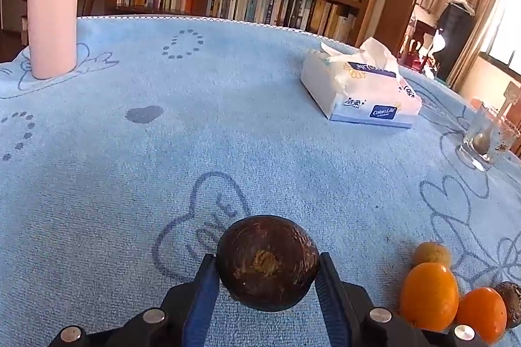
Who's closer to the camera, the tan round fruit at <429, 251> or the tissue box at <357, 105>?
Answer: tan round fruit
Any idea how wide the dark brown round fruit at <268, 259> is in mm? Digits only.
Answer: 40
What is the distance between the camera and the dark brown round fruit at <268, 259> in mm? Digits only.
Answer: 107
